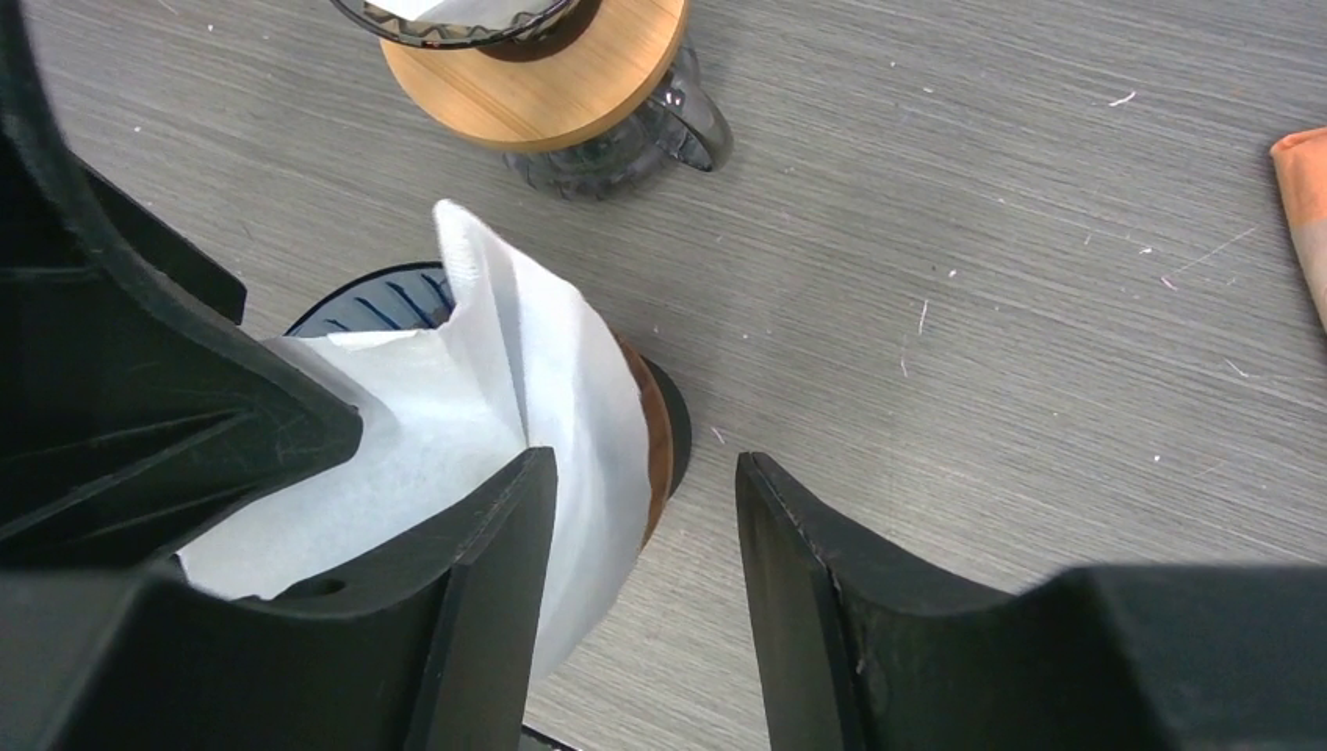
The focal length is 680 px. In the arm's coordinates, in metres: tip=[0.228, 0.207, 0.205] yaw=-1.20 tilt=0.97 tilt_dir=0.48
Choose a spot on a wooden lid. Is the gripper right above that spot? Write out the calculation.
Wooden lid: at (532, 105)
Where the gripper would land: (708, 452)
Error right in the image ≈ -0.054 m
Error up in the image ≈ 0.127 m
Image right, in the arm's axes = (cos(yaw), sin(yaw)) = (cos(-1.20), sin(-1.20)) = (0.362, -0.932)
Image up, in the arm's axes = (-sin(yaw), cos(yaw)) = (0.932, 0.362)
Move = error right · image right + error up · image up = -0.054 · (0.362, -0.932) + 0.127 · (0.932, 0.362) = (0.099, 0.096) m
Target = tip + move = (0.228, 0.207) + (0.099, 0.096) = (0.327, 0.303) m
Length of the move = √(0.099² + 0.096²) = 0.138 m
Lined up (within 0.02 m)? 0.138 ≥ 0.02, so no
